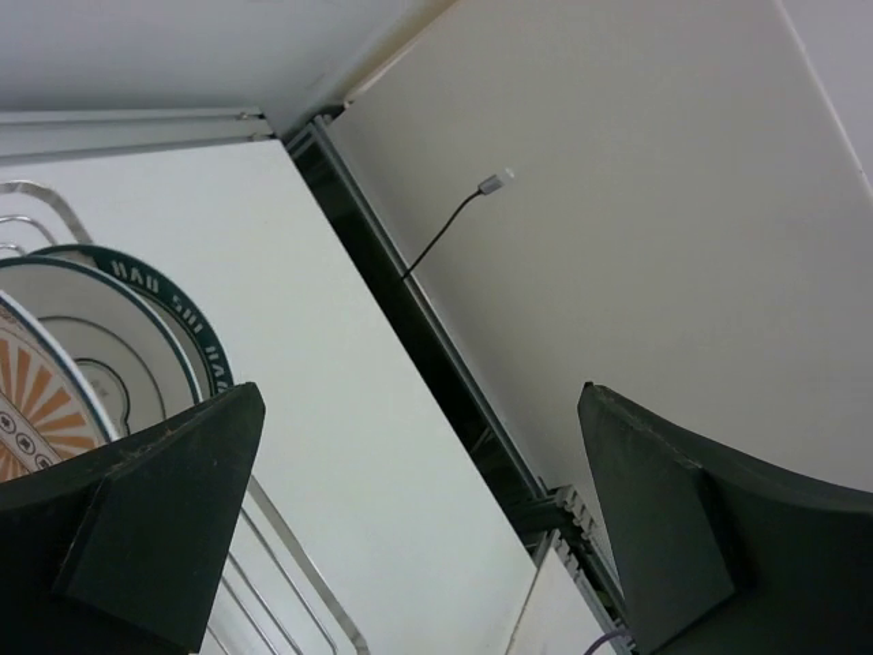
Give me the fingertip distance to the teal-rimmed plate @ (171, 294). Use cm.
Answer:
22
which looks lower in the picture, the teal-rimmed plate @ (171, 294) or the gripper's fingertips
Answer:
the gripper's fingertips
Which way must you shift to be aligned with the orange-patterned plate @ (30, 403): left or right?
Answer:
left
